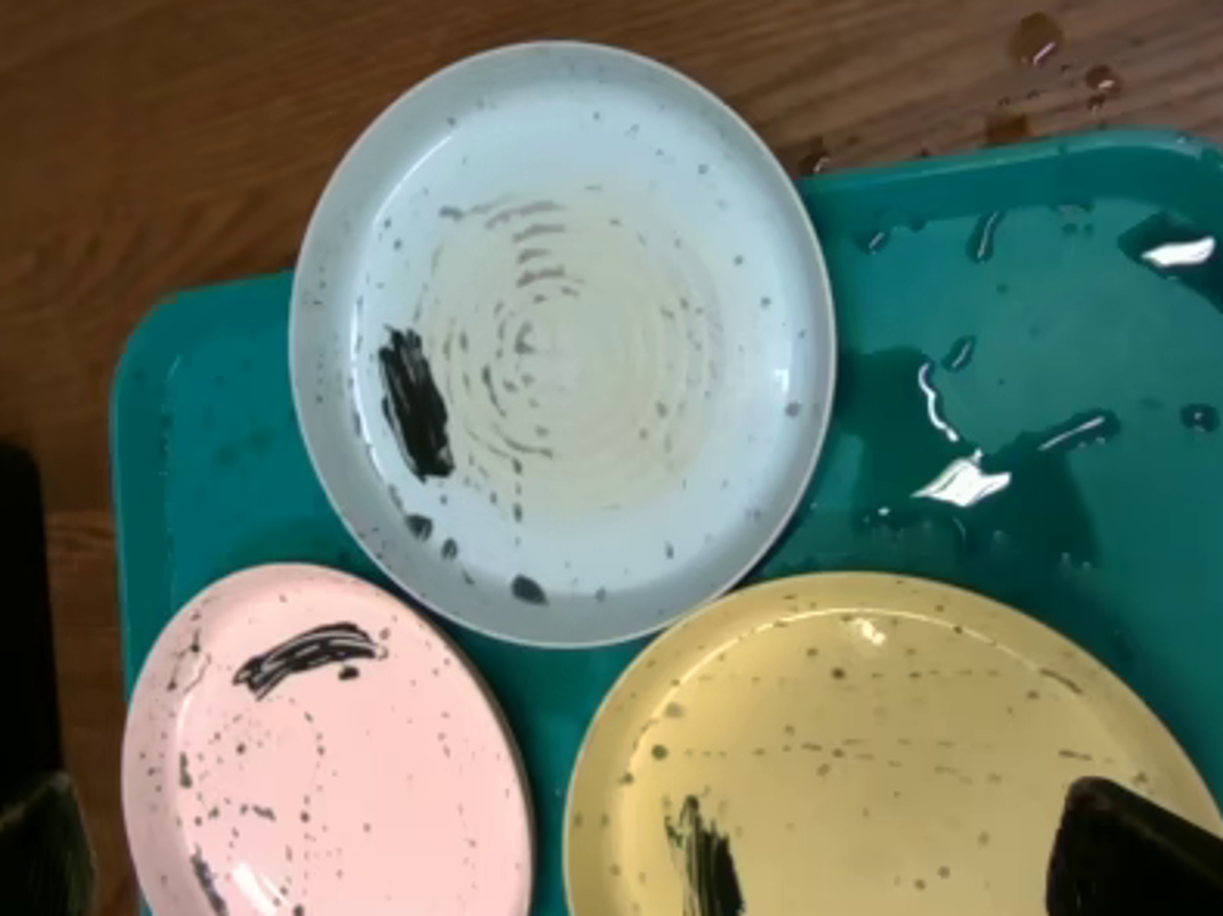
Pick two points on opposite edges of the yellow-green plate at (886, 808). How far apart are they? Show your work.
True span ≈ 17.9 cm
Opposite edges: (569, 798), (1212, 798)
Apparent span = 1212 - 569 = 643 px
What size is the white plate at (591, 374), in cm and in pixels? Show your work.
True span ≈ 18.6 cm
Opposite edges: (563, 45), (563, 644)
Apparent span = 644 - 45 = 599 px
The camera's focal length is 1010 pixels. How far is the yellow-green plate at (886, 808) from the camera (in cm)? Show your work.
Distance = focal length * true span / apparent span = 1010 * 17.9 / 643 = 28.1 cm
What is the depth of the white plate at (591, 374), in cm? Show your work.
Distance = focal length * true span / apparent span = 1010 * 18.6 / 599 = 31.4 cm
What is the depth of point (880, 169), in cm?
28.6
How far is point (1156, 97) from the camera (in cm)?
27.1
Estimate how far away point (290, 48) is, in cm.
39.8
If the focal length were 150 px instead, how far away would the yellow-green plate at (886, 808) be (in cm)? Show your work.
Distance = focal length * true span / apparent span = 150 * 17.9 / 643 = 4.2 cm
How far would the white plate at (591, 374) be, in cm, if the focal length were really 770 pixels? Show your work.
Distance = focal length * true span / apparent span = 770 * 18.6 / 599 = 23.9 cm
